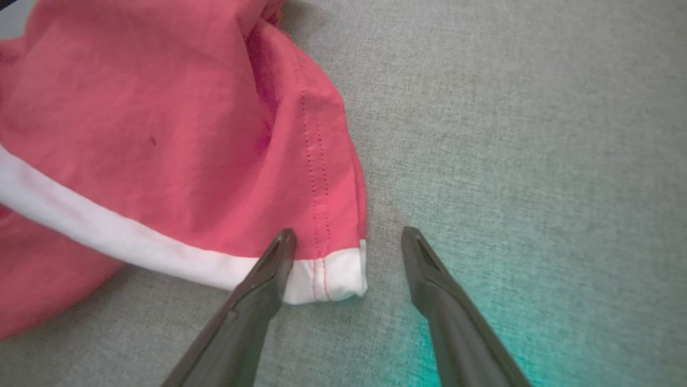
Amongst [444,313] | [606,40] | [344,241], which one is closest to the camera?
[444,313]

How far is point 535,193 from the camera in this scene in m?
0.101

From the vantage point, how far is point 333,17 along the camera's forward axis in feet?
0.532

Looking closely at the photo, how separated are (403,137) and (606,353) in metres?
0.105

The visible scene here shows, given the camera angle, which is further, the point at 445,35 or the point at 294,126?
the point at 445,35

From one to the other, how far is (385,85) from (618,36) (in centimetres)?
13.2

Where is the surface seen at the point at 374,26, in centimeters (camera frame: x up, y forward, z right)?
(11.1, 15.4, 1.8)

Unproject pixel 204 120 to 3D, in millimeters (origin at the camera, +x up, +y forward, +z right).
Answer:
(35, 96, -51)

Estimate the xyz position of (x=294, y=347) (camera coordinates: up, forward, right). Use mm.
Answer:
(-48, 94, -18)

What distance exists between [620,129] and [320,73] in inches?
5.16

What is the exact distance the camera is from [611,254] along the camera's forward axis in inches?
3.55

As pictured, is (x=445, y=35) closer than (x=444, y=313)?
No

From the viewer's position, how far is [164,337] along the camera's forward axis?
0.103 metres

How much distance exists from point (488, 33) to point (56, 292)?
23.3cm

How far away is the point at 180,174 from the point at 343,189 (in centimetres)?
6.1

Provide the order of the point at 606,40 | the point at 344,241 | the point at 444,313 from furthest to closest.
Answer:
the point at 606,40 → the point at 344,241 → the point at 444,313

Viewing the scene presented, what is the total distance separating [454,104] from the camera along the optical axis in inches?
4.80

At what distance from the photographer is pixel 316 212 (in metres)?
0.099

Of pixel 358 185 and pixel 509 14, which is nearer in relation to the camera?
pixel 358 185

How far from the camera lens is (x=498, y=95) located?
121 mm

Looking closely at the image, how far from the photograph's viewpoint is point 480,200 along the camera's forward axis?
0.103m

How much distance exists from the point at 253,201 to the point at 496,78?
0.417 feet

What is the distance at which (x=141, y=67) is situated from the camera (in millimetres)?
96
